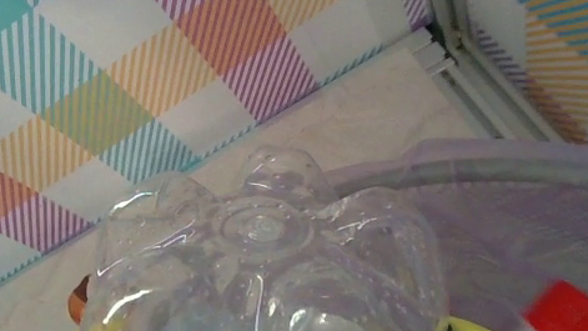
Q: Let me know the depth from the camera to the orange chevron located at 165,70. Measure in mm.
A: about 515 mm
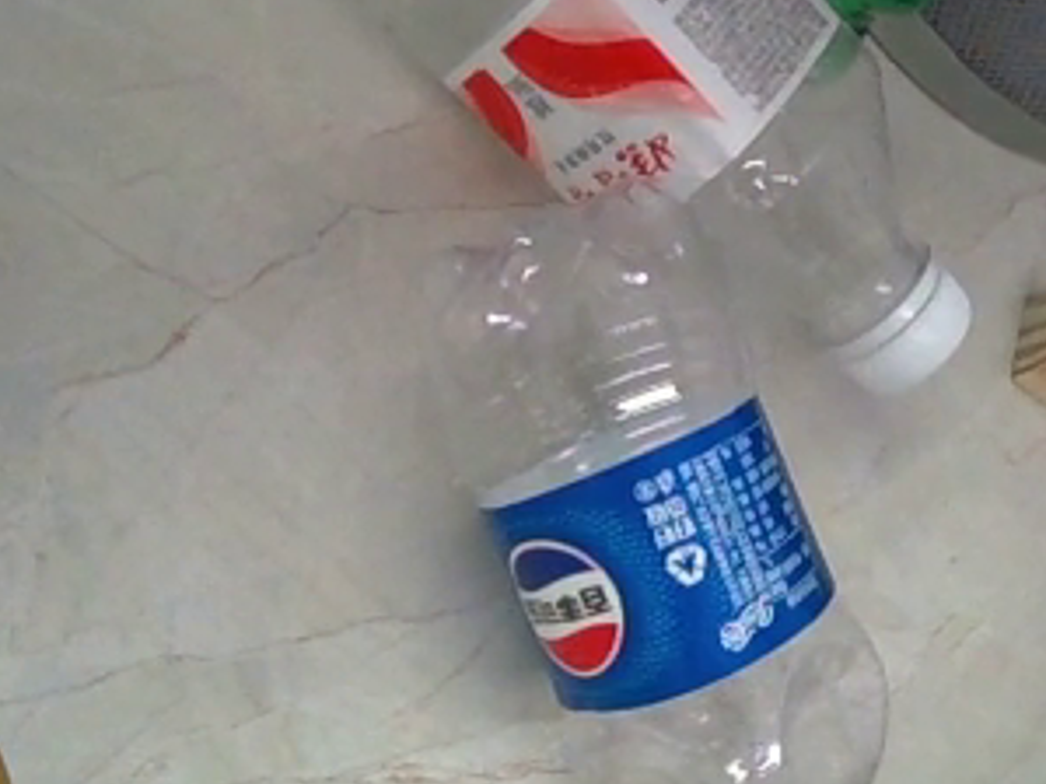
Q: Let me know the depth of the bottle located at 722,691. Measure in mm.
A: about 237 mm
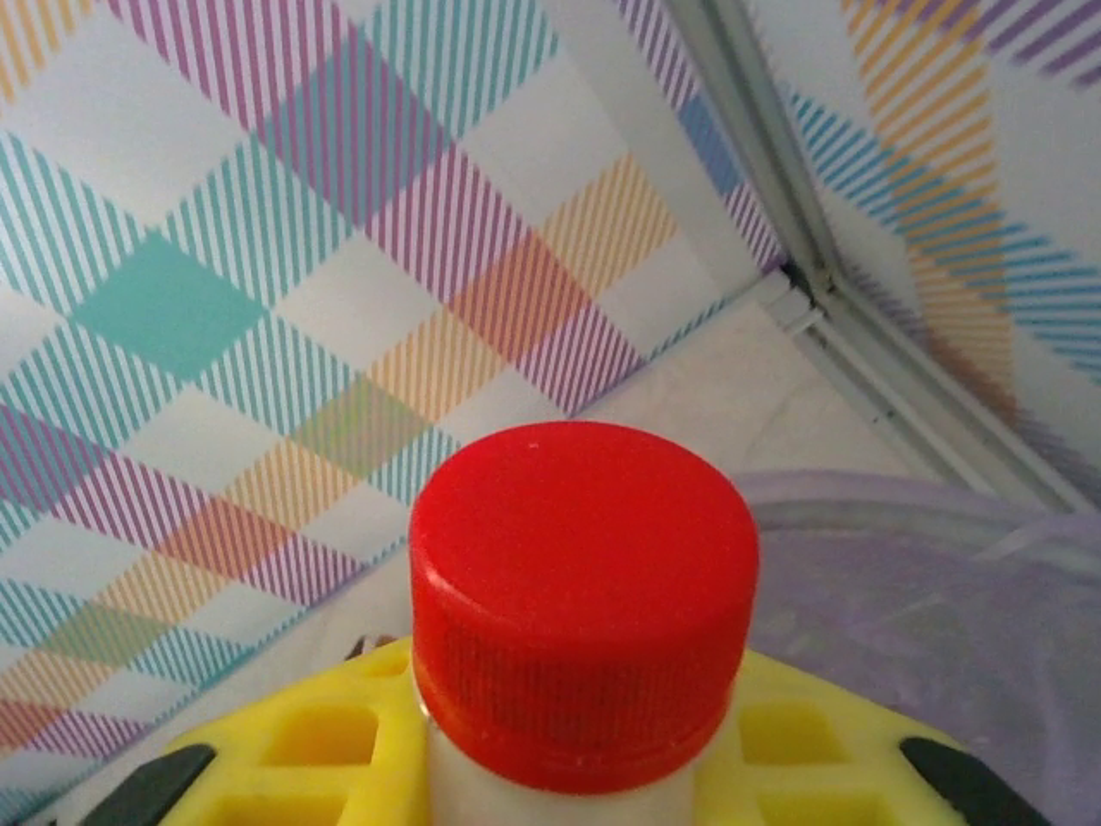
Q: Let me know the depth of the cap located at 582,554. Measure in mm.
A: about 57 mm
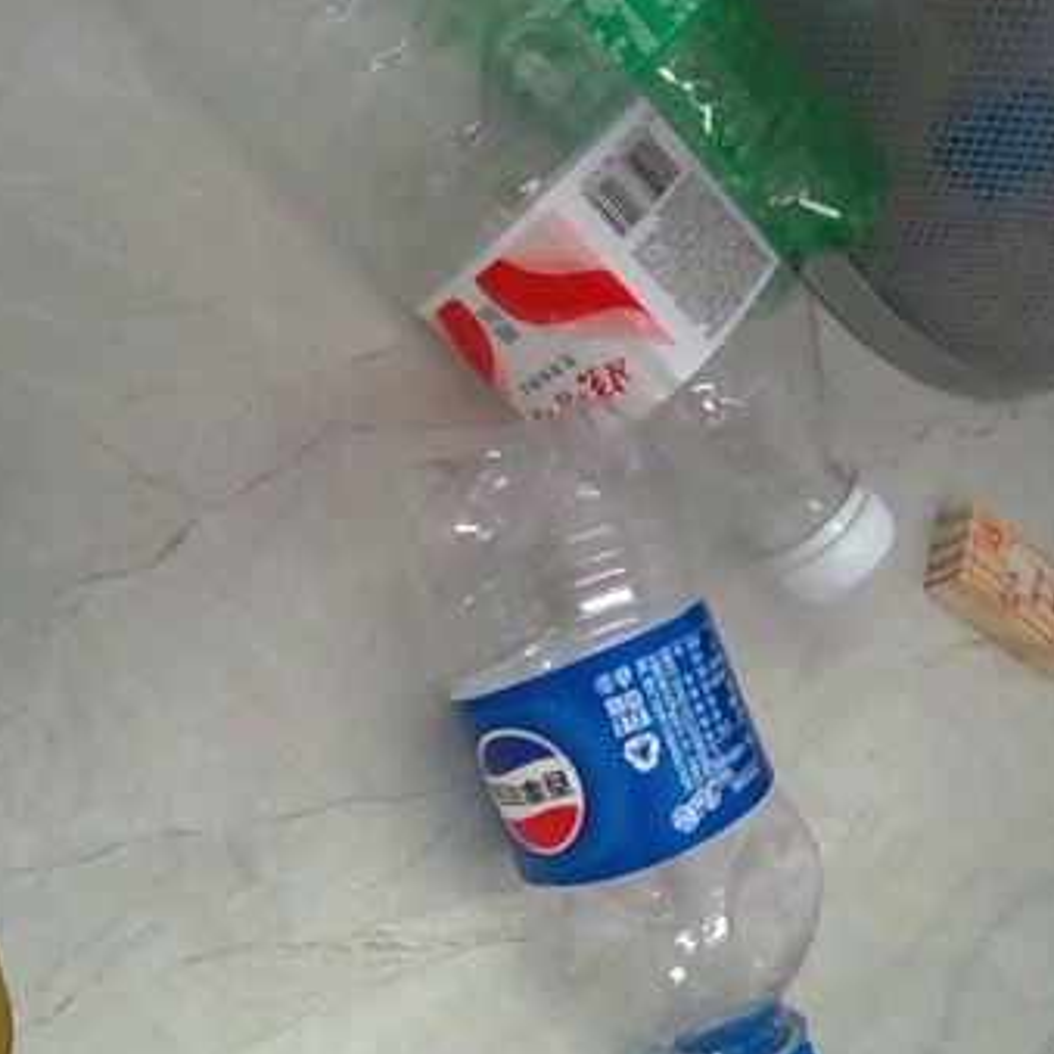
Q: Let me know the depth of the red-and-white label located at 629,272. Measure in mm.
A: about 252 mm
